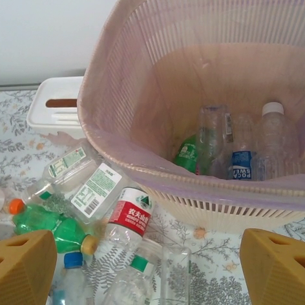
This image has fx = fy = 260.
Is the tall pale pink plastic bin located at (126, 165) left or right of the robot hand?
left

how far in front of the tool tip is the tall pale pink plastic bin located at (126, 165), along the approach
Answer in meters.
Around 0.079 m forward.

